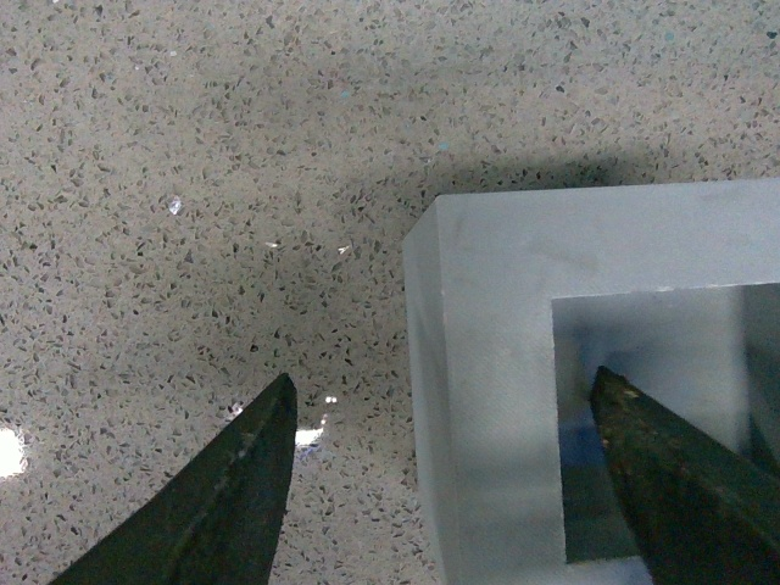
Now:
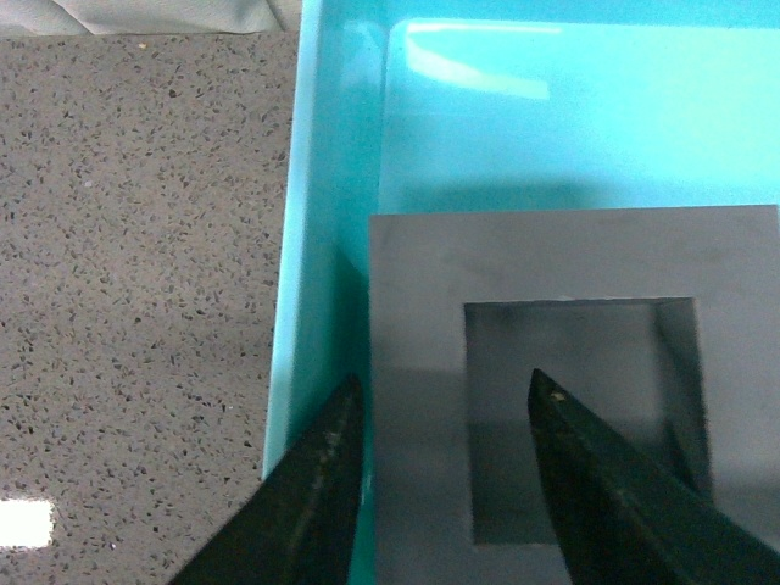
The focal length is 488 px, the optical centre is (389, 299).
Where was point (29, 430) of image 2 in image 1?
out of view
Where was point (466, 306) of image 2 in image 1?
moved
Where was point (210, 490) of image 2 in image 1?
out of view
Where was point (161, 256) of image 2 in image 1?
out of view
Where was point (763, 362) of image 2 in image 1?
out of view
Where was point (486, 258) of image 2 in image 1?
moved
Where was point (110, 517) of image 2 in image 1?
out of view
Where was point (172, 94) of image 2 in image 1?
out of view
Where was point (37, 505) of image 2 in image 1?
out of view
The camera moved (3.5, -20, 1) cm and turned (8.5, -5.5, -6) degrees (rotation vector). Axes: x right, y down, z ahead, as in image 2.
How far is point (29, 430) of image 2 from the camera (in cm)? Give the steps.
Same point in image 1: out of view, so can't triangulate
Estimated depth ≈ 18.3 cm
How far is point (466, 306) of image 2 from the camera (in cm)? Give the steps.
Same point in image 1: it moved, so can't triangulate
Estimated depth ≈ 10.4 cm
